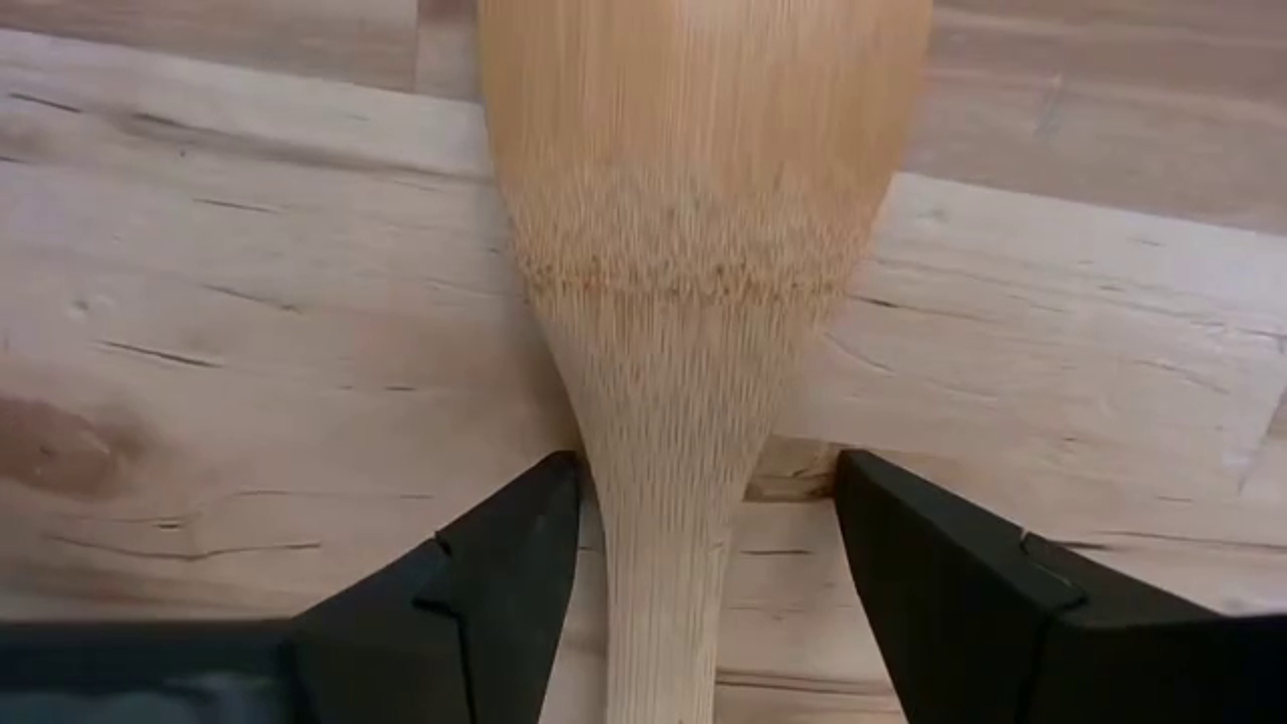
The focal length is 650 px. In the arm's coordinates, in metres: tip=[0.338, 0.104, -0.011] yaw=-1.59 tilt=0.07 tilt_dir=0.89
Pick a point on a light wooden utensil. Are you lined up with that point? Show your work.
Light wooden utensil: at (698, 117)
Going straight down, the gripper lands at: (718, 473)
Offset right in the picture ≈ -0.005 m
Offset up in the picture ≈ 0.055 m
Picture right, in the arm's axes = (cos(yaw), sin(yaw)) = (cos(-1.59), sin(-1.59)) = (-0.019, -1.000)
Picture up, in the arm's axes = (-sin(yaw), cos(yaw)) = (1.000, -0.019)
Move = offset right · picture right + offset up · picture up = -0.005 · (-0.019, -1.000) + 0.055 · (1.000, -0.019) = (0.055, 0.004) m
New position = tip + move = (0.338, 0.104) + (0.055, 0.004) = (0.393, 0.108) m
Distance to move = √(0.055² + 0.004²) = 0.055 m
Lined up (within 0.02 m)? 0.055 ≥ 0.02, so no
